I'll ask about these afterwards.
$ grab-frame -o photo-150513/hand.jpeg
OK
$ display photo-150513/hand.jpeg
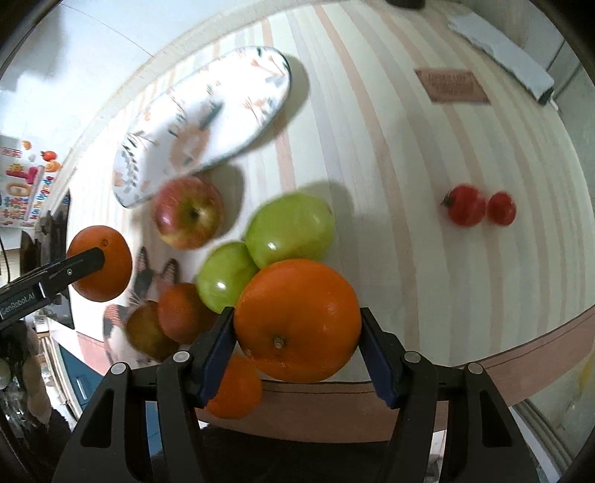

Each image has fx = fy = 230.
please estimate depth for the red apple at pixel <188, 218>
6.2 in
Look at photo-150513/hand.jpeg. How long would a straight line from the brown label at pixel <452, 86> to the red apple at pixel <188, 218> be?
10.5 in
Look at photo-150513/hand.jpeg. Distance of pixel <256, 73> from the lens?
7.5 in
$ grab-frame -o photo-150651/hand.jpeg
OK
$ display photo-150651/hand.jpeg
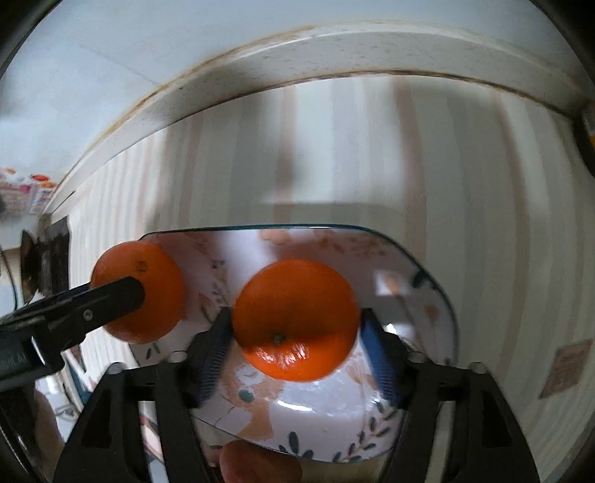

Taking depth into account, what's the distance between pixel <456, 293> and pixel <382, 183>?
3.1 in
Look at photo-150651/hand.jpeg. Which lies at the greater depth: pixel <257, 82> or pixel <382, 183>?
pixel <257, 82>
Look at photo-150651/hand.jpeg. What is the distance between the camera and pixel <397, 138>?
4.7 in
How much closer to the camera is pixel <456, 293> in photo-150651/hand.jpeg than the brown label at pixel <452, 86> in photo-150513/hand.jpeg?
1.1 in
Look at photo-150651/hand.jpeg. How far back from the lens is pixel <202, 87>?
5.7 in
